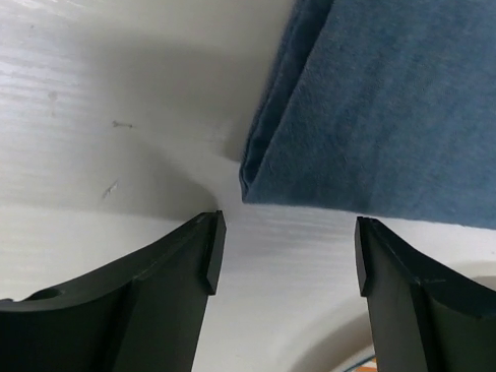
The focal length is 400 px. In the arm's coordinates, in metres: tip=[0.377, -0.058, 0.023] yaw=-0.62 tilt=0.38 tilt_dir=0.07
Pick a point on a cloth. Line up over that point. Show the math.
Cloth: at (448, 84)
Where the gripper would land: (280, 209)
Gap right in the picture ~ 0.056 m
Gap up in the picture ~ 0.050 m
Picture right, in the arm's axes = (cos(yaw), sin(yaw)) = (cos(-0.62), sin(-0.62)) = (0.814, -0.581)
Picture up, in the arm's axes = (-sin(yaw), cos(yaw)) = (0.581, 0.814)
Move = gap right * picture right + gap up * picture up = 0.056 * (0.814, -0.581) + 0.050 * (0.581, 0.814) = (0.075, 0.008) m
Goal = tip + move = (0.377, -0.058) + (0.075, 0.008) = (0.452, -0.050) m
Distance to move = sqrt(0.075**2 + 0.008**2) = 0.075 m
Lined up to begin with (within 0.02 m)? 0.075 >= 0.02, so no
